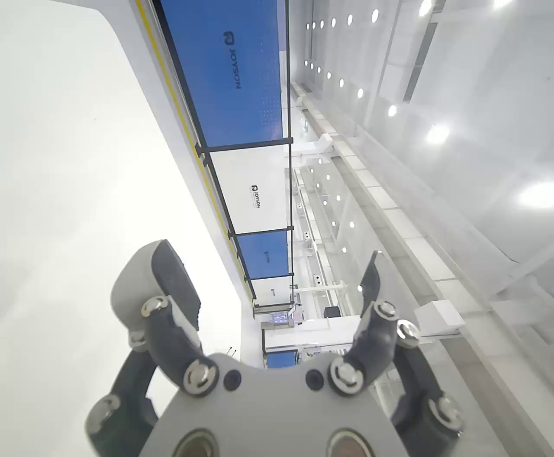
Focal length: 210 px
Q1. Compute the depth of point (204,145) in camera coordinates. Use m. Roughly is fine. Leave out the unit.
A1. 2.2

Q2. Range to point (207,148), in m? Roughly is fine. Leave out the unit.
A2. 2.1

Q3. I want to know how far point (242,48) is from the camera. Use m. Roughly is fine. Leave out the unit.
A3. 1.7

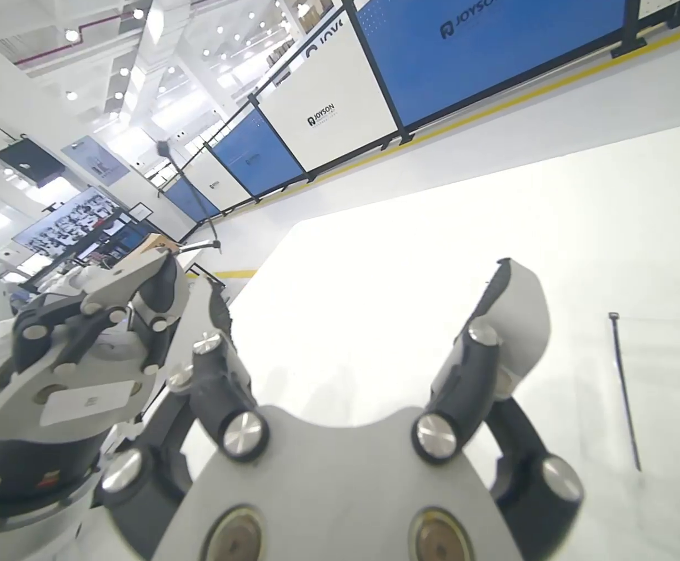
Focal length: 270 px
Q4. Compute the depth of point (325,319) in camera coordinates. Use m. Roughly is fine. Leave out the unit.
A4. 0.4

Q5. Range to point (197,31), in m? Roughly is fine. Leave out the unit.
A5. 4.3

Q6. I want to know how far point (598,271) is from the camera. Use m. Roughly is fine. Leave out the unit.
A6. 0.2

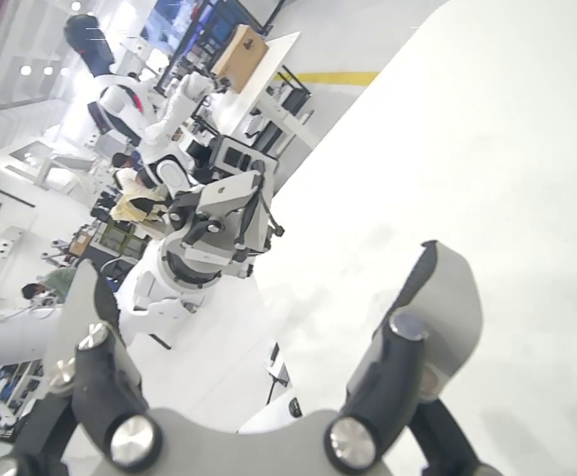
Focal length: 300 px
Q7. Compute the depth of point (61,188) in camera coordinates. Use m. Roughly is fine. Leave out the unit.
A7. 4.5

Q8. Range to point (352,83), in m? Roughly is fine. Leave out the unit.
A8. 2.0

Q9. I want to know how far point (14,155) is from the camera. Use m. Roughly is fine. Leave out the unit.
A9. 4.3

